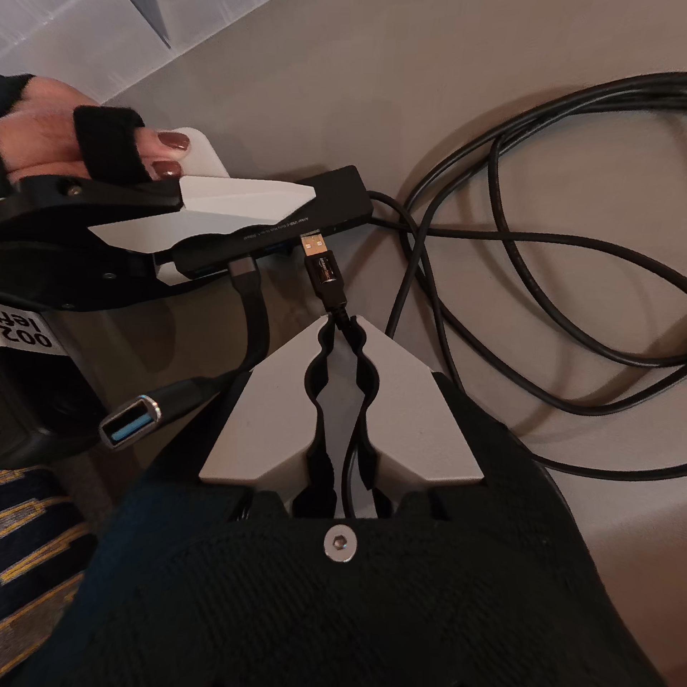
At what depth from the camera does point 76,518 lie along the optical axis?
169 millimetres

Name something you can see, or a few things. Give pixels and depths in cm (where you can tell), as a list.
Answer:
- hub [334,197]: 15.7 cm
- flat black adapter cable [256,323]
- clear plastic bin [74,37]

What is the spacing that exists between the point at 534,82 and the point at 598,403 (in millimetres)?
179

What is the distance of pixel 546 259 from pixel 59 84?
259 millimetres

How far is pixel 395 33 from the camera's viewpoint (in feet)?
0.584

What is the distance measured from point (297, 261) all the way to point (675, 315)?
0.205 m

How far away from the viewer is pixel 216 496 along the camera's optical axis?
0.201 ft

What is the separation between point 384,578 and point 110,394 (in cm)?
24.7

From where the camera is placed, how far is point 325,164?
18.5cm

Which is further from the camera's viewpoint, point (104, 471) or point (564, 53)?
point (104, 471)

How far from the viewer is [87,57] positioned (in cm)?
19.2

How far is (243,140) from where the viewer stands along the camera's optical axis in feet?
0.648

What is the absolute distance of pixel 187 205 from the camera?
12.5 centimetres

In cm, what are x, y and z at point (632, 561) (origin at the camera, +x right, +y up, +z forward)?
(14.6, -11.0, 14.6)

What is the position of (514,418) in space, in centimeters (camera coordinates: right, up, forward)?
(9.4, -4.1, 15.9)

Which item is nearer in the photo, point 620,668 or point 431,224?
point 620,668

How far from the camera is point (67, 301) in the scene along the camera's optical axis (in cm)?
16.0

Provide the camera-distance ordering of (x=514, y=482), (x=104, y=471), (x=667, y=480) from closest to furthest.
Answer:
(x=514, y=482)
(x=667, y=480)
(x=104, y=471)
